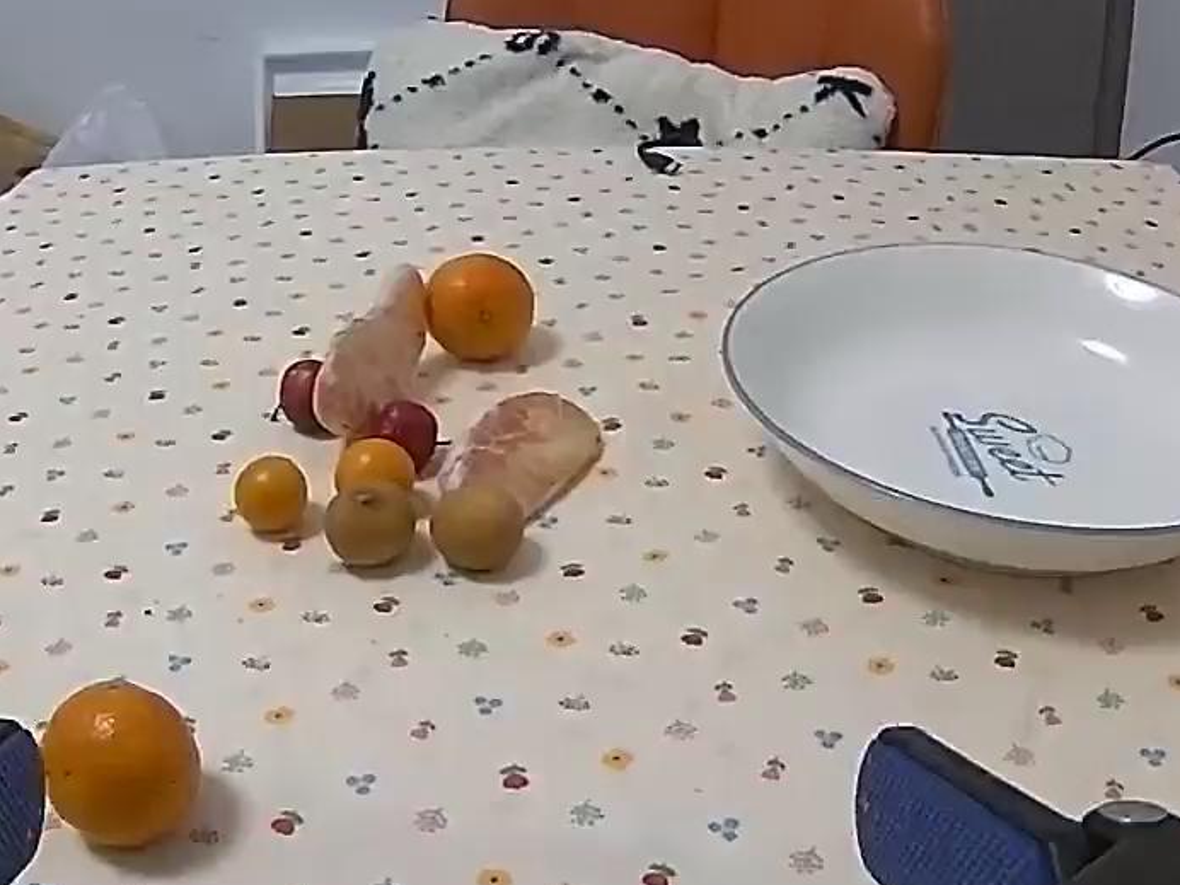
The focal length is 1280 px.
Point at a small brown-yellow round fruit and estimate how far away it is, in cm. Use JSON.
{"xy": [478, 520], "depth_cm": 37.7}
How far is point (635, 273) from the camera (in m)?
0.58
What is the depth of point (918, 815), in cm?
11.7
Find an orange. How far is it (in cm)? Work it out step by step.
Position in the image: (118, 751)
Edges: (107, 681), (135, 846)
Apparent size = √((135 - 107)² + (846 - 681)²) = 167 px
True size ≈ 4.0 cm
Distance = focal length · true size / apparent size = 1280 · 4.0 / 167 = 30.7 cm
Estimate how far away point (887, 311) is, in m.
0.47
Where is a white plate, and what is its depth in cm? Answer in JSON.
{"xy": [1000, 404], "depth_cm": 44.1}
